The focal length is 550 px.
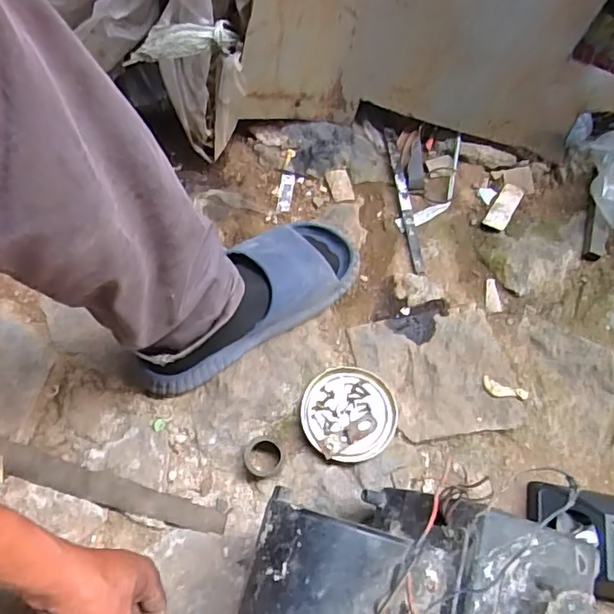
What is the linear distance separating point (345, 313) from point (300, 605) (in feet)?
1.145

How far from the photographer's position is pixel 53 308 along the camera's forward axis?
635 millimetres

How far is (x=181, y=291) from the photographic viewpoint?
0.449 m

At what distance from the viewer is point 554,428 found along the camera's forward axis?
62.6cm

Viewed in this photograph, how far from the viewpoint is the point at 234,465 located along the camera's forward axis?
59.7 cm

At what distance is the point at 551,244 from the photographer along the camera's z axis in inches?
27.88

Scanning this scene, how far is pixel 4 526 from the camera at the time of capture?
36.7 cm

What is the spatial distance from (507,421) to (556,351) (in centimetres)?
10.8

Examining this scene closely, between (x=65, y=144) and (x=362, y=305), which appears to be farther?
(x=362, y=305)

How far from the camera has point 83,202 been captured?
0.307m

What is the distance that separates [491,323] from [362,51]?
0.368 m

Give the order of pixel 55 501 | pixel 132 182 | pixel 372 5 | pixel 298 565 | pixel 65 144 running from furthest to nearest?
pixel 372 5 > pixel 55 501 > pixel 298 565 > pixel 132 182 > pixel 65 144

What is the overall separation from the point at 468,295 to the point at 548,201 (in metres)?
0.198

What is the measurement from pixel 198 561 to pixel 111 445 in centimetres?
15.0

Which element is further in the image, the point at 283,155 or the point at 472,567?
the point at 283,155

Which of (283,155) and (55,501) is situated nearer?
(55,501)

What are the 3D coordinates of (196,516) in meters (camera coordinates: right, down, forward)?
(-0.116, 0.220, 0.572)

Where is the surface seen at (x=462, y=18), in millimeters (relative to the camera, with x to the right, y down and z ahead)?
(178, -331, 626)

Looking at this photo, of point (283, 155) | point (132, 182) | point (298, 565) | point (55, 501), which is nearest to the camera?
point (132, 182)

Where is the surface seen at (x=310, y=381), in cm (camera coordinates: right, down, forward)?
(0.4, 8.5, 62.3)

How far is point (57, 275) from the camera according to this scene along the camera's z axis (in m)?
0.346

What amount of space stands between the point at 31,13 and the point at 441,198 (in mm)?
575

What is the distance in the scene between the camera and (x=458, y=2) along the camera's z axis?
2.011ft
